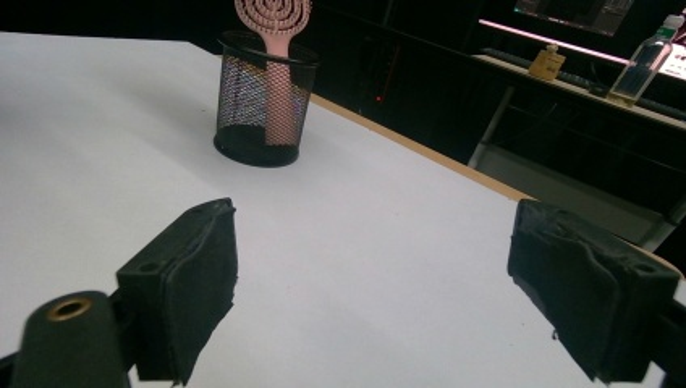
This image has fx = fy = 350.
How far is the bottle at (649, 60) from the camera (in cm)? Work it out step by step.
Real span ≈ 7.9 cm
Edges: (635, 51), (659, 67)
Span in pixels = √((659 − 635)² + (67 − 51)²) = 29 px
Depth = focal length × real span / span in pixels = 350 × 7.9 / 29 = 95.3 cm
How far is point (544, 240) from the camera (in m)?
0.085
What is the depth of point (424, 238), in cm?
29.1
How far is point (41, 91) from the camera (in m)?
0.331
